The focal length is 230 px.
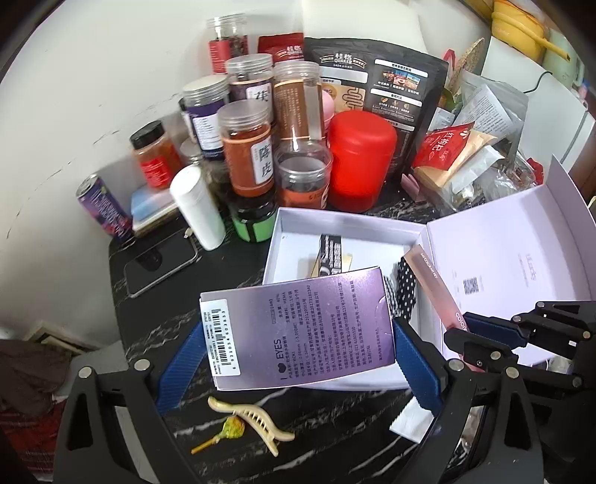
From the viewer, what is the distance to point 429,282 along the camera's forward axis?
140 mm

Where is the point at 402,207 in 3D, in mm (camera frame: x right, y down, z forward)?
(199, -83, 393)

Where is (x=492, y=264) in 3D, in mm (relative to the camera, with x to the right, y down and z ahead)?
(239, 16, 204)

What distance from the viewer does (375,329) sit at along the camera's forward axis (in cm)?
9.8

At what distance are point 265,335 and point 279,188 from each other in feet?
0.831

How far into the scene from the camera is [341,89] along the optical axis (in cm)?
30.5

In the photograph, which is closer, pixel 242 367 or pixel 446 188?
pixel 242 367

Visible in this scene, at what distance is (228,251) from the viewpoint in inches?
13.69

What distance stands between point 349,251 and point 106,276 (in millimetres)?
569

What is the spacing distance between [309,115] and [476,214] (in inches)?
10.23

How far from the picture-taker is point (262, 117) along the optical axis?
21.8 cm

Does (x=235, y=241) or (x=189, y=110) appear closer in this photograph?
(x=189, y=110)

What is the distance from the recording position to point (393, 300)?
287 mm

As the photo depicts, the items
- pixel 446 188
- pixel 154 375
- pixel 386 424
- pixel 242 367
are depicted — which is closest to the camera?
pixel 154 375

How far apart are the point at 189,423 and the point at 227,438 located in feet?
0.182

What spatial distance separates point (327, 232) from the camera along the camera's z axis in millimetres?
342

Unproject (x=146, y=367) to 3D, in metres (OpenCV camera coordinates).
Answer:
(-0.056, 0.043, 0.064)

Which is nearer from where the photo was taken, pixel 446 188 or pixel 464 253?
pixel 464 253

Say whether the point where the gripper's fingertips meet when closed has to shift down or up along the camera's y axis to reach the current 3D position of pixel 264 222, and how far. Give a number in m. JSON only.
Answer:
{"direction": "up", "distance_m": 0.076}

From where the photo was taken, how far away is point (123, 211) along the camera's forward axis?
33.8 centimetres

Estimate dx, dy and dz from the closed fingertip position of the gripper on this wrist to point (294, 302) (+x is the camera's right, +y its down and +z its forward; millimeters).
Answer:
(-1, -12, -30)

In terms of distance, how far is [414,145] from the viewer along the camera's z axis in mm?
340

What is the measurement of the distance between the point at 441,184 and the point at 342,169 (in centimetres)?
18.7

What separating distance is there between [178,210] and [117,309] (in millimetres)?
211

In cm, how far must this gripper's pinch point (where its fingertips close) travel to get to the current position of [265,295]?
3.6

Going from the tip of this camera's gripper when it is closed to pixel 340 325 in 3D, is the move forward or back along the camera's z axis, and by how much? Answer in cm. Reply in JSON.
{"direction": "back", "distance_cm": 3.2}

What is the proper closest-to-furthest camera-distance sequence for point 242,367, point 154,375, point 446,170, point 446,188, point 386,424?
point 154,375
point 242,367
point 386,424
point 446,170
point 446,188
